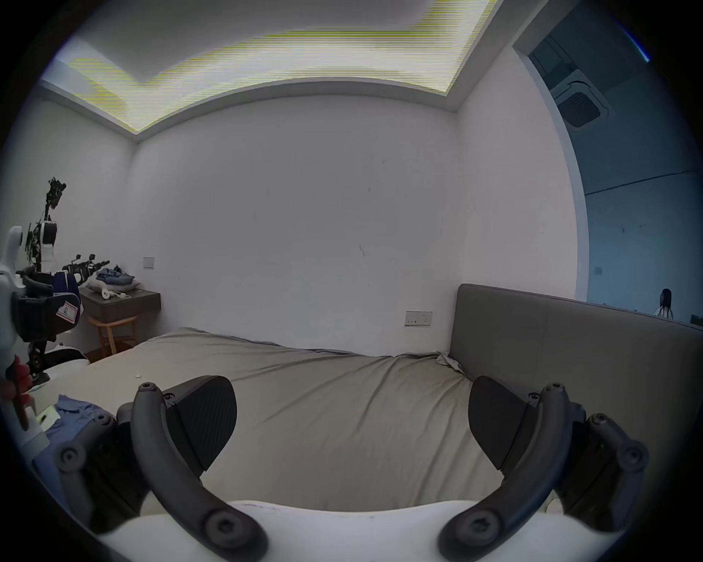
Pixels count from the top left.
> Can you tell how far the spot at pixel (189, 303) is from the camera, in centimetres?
128 centimetres
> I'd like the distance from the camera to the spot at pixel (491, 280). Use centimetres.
97 centimetres
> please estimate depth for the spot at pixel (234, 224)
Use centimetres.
124 centimetres
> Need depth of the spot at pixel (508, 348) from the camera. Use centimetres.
69 centimetres
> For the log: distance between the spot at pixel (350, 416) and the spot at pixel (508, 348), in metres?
0.70 metres
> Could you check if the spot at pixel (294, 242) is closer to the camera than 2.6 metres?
Yes
